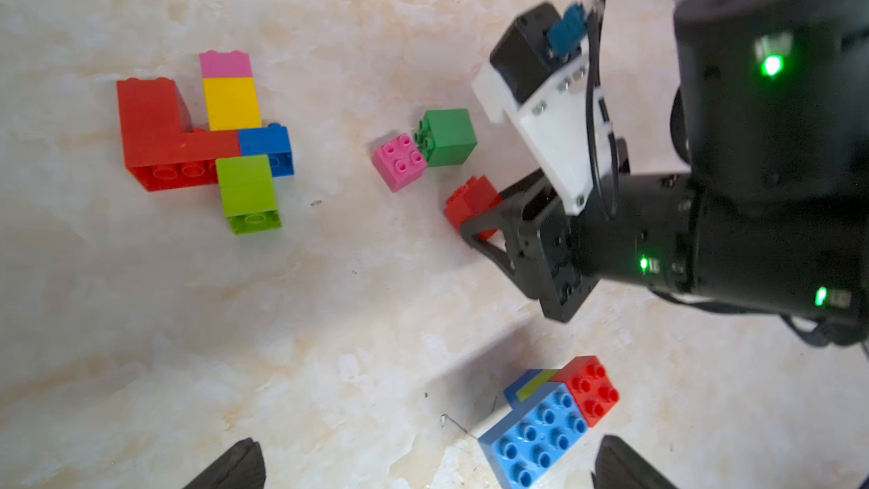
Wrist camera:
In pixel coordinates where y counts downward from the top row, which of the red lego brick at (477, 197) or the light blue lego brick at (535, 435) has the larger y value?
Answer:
the light blue lego brick
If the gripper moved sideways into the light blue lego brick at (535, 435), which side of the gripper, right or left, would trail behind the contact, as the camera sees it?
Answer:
left
